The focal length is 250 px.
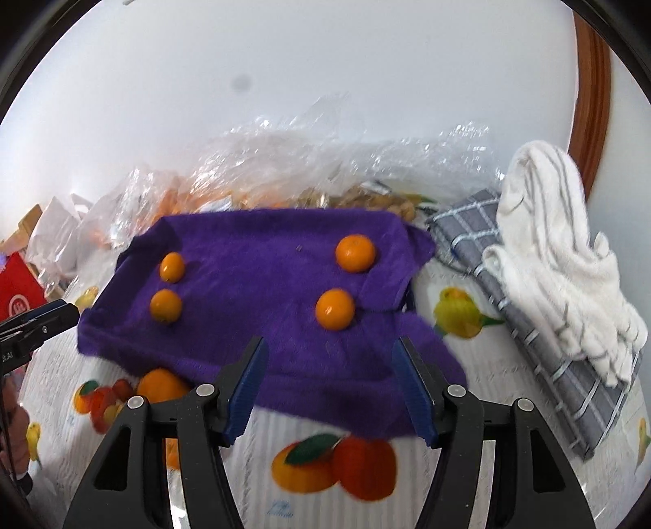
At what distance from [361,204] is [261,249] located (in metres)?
0.135

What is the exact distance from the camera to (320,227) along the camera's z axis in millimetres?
289

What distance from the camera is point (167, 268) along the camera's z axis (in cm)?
23.8

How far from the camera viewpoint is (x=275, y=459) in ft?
0.442

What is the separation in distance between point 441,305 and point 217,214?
28.7cm

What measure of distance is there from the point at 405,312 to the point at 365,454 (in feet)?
0.370

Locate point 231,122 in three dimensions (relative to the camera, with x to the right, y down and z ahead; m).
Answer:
(-0.155, -0.244, 0.318)

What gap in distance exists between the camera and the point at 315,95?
0.292 m

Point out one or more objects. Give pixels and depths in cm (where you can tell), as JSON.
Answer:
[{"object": "white towel", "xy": [549, 252]}, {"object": "red box", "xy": [18, 293]}, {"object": "grey checked cloth", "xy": [529, 325], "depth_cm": 16.5}]

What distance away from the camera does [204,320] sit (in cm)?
21.6

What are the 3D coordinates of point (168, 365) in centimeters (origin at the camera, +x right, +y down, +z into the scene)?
(-12.0, 6.6, 15.0)

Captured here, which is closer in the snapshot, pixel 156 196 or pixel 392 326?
pixel 392 326

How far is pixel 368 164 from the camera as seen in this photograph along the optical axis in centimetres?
25.4

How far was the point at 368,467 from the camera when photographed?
12.9 cm

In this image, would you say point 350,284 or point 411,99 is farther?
point 411,99

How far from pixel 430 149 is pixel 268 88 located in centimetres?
24.8

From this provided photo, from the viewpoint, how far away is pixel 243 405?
0.072m

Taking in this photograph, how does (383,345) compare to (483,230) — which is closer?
(383,345)
